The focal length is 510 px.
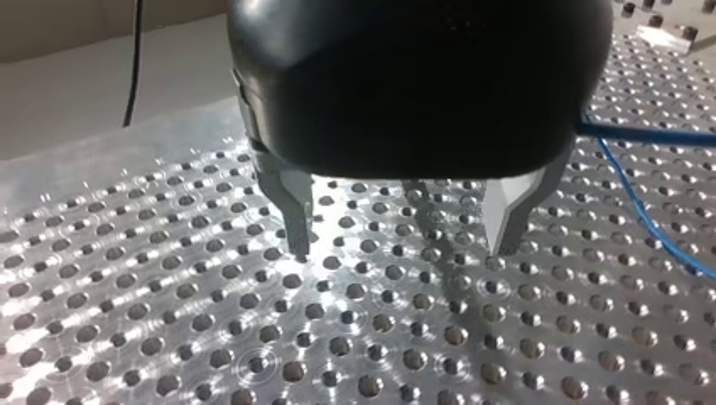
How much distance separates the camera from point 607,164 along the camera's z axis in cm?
28.5

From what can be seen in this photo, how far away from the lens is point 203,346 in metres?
0.199

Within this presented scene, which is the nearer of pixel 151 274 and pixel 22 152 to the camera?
pixel 151 274

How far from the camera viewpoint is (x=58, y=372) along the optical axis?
191mm

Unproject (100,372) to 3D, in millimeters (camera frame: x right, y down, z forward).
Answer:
(-97, 57, 190)

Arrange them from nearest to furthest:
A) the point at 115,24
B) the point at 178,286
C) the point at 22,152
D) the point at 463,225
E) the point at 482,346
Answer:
1. the point at 482,346
2. the point at 178,286
3. the point at 463,225
4. the point at 22,152
5. the point at 115,24

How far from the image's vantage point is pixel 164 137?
0.313 metres

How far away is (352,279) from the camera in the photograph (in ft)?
0.733

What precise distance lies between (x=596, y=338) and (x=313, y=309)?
0.112 metres

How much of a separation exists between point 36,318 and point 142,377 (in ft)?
0.194

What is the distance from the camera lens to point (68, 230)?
0.250 meters

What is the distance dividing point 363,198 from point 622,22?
326mm

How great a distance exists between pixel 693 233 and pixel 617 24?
27.3cm

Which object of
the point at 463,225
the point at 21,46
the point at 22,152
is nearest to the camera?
the point at 463,225

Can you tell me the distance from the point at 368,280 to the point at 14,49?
2379 millimetres

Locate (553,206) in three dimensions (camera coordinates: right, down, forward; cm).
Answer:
(9.5, -0.6, 25.9)

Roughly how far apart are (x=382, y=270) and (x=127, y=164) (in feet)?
0.541

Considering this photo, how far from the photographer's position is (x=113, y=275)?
22.7cm

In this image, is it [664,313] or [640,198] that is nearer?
[664,313]

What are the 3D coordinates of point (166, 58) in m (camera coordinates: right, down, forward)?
(-0.783, -0.636, 2.044)

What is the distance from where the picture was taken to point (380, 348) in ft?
0.646

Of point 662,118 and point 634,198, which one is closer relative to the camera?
point 634,198

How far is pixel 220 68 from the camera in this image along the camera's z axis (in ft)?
6.450
